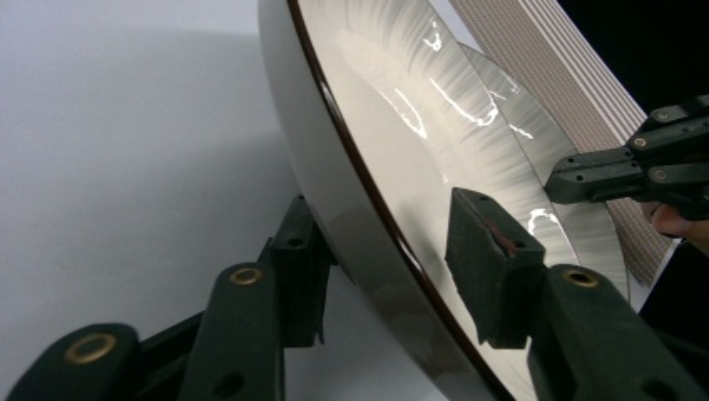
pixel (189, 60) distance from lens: 16.1 cm
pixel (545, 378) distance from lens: 6.5 cm
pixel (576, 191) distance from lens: 18.1 cm
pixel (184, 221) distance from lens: 13.0 cm
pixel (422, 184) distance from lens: 18.0 cm
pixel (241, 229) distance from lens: 13.9 cm
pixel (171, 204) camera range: 13.0 cm
